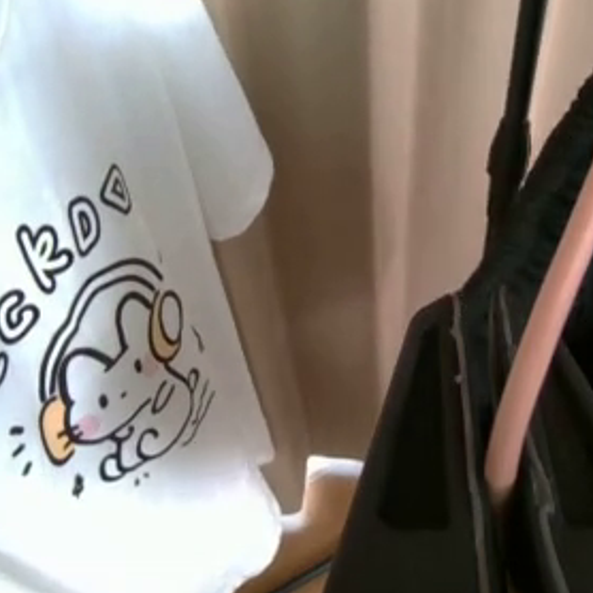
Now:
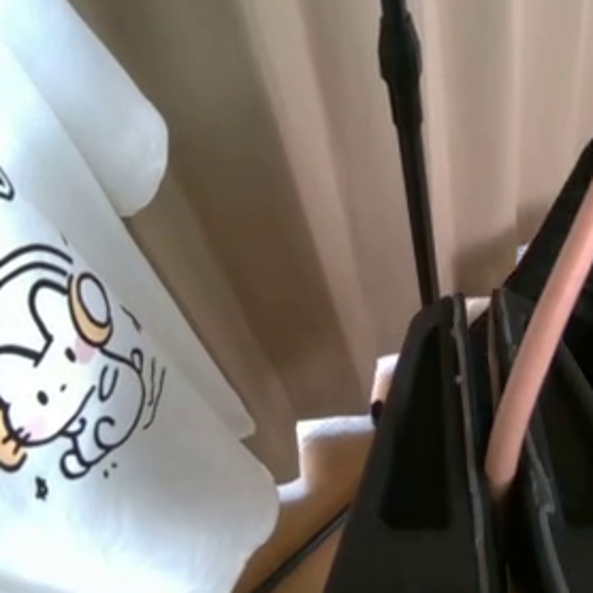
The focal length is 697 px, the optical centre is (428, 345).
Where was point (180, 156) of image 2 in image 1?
[276, 191]
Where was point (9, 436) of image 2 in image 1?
[65, 431]
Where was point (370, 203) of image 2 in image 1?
[435, 269]
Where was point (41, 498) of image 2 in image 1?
[76, 495]
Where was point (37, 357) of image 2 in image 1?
[109, 363]
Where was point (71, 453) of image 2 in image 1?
[112, 457]
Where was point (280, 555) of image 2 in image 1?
[266, 587]
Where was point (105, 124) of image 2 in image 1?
[222, 158]
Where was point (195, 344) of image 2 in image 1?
[244, 370]
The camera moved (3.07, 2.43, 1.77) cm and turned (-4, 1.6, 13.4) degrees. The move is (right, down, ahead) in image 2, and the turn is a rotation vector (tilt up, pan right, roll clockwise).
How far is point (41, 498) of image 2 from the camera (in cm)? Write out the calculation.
Same point in image 1: (76, 495)
Lens distortion: small
With the camera's turn undone = (76, 495) rotated by (4, -1.6, -13.4) degrees = (96, 526)
Parallax in x = 96 - 41 = 55 px
Pixels from centre = 96 - 428 = -332 px
Depth = (focal length * move right - pixels from centre * move ahead) / parallax = (697 * 3.07 - (-332) * 1.77) / 55 = (2139.79 - (-587.64)) / 55 = 2727.43 / 55 = 49.6 cm
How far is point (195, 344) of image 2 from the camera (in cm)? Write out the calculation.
Same point in image 1: (244, 370)
Lens distortion: small
With the camera's turn undone = (244, 370) rotated by (4, -1.6, -13.4) degrees = (229, 366)
Parallax in x = 229 - 195 = 34 px
Pixels from centre = 229 - 428 = -199 px
Depth = (focal length * move right - pixels from centre * move ahead) / parallax = (697 * 3.07 - (-199) * 1.77) / 34 = (2139.79 - (-352.23)) / 34 = 2492.02 / 34 = 73.3 cm
